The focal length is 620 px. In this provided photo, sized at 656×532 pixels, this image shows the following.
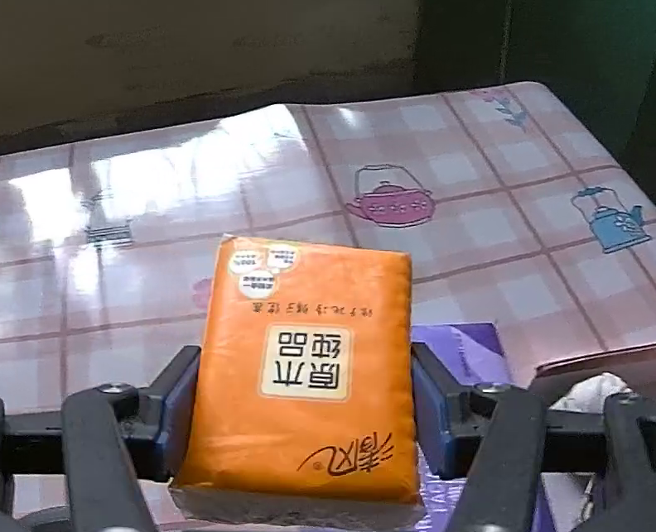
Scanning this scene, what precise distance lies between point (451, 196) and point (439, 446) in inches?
14.21

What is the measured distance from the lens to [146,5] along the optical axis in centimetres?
95.7

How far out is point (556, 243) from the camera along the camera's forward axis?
0.421 m

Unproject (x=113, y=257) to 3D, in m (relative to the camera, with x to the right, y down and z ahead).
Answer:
(-0.143, -0.004, 0.396)

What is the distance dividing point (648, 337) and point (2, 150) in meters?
1.087

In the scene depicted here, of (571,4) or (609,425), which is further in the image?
(571,4)

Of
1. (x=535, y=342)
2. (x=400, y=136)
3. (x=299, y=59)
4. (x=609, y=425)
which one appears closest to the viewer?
(x=609, y=425)

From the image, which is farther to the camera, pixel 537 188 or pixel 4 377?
pixel 537 188

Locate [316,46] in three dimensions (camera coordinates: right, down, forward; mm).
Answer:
(-20, -424, 1145)

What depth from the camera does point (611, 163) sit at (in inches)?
18.92

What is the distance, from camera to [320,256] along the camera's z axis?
15.7cm

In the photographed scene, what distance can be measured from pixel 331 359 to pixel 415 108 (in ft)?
1.385

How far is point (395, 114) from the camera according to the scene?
20.20 inches

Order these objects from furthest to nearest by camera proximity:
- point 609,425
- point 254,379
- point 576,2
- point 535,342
point 576,2, point 535,342, point 254,379, point 609,425

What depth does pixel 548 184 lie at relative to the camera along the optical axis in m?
0.460

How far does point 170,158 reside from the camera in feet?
1.518

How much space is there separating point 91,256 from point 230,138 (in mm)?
153

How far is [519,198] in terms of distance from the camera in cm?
45.1

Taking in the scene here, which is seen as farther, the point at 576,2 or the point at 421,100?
the point at 576,2

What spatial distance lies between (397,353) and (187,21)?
3.326ft

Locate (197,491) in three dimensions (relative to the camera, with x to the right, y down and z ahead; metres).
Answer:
(-0.027, 0.048, 0.123)

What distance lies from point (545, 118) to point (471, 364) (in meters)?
0.325

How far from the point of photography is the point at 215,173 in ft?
1.489
